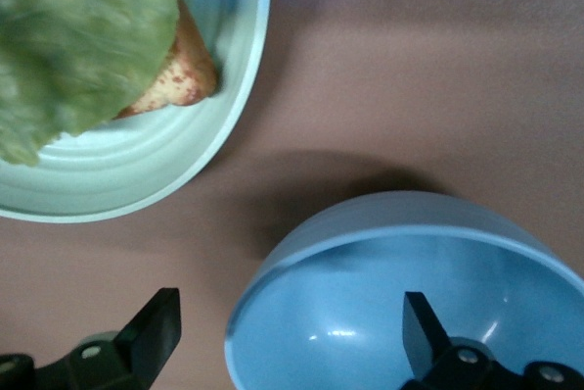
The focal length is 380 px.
| the blue bowl near (314, 332) up/down offset (gripper frame) | down by 1.7 cm |
| EE vertical move in image to aim at the green plate near (108, 172) | up |
| the green plate near (108, 172) left or right of hand | left |
| the blue bowl near (314, 332) lateral displacement | right by 1.0 cm |
